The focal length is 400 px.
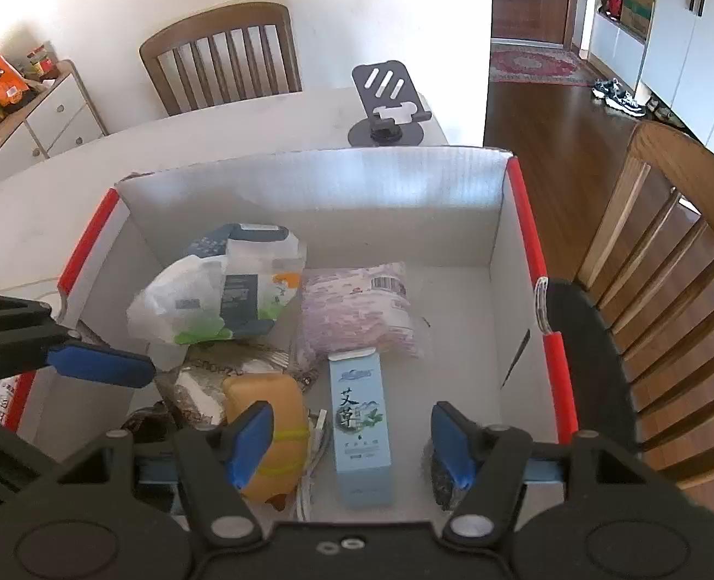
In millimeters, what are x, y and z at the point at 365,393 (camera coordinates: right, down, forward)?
(5, 57, 222)

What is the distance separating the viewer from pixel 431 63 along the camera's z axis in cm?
107.6

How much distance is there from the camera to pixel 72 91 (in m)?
0.946

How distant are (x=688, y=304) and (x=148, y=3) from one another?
4.617 feet

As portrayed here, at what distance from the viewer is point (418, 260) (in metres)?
0.303

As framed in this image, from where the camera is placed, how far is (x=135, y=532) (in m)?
0.045

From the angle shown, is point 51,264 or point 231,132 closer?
point 51,264

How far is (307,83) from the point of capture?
44.32 inches

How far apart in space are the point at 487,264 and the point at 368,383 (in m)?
0.138

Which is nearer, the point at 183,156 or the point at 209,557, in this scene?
the point at 209,557

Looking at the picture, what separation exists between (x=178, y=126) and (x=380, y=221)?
16.05 inches

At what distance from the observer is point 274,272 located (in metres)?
0.252

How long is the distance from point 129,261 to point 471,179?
25.0 cm

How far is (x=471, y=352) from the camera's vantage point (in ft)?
0.868

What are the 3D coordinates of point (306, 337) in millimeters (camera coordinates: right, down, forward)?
(-30, 28, 240)

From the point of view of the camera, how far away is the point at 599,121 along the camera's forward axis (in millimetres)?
1719

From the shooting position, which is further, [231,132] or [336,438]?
[231,132]

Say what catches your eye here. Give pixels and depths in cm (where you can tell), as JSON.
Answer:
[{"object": "black phone stand", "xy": [387, 116], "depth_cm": 36.8}, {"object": "yellow spotted toy", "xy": [281, 411]}, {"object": "pale table", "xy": [35, 216], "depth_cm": 45.7}, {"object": "white sideboard", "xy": [51, 112], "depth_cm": 86.2}, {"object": "purple packet", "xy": [357, 307], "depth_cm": 24.0}, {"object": "light-blue carton", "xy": [359, 433], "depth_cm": 20.8}]
